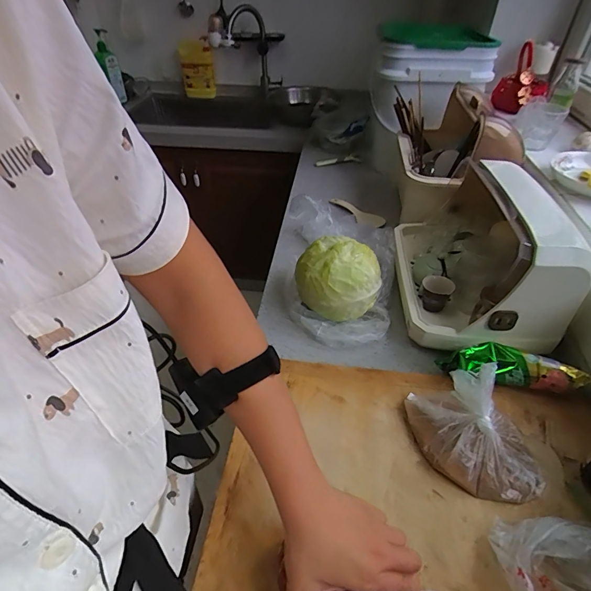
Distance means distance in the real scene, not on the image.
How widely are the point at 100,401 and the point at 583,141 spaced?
3.617ft

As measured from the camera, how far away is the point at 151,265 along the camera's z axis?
0.967 feet

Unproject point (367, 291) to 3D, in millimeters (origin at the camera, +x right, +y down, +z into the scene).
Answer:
(126, -7, 674)

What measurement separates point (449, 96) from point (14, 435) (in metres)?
1.07

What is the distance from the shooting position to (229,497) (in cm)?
48.0

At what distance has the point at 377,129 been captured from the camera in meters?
1.12

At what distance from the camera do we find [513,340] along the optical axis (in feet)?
2.06

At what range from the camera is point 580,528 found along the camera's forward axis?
0.41 metres

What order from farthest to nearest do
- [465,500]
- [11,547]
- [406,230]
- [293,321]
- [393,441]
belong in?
[406,230]
[293,321]
[393,441]
[465,500]
[11,547]

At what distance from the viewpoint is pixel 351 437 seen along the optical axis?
0.53m

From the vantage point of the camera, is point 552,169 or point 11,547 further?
point 552,169

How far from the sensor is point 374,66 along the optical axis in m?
1.04

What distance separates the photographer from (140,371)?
0.851ft

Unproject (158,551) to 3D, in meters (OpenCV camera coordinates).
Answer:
(-0.115, 0.215, 0.324)

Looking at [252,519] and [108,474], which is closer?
[108,474]

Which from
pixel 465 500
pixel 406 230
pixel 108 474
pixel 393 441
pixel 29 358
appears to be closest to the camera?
pixel 29 358

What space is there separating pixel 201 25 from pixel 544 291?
65.34 inches

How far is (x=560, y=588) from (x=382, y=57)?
1056mm

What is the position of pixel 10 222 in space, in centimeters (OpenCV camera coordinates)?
(-14.5, -3.7, 19.7)

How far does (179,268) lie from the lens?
1.050ft

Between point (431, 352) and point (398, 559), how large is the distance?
36.6 centimetres

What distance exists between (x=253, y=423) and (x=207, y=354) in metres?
0.07

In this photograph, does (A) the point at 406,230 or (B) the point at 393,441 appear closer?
(B) the point at 393,441
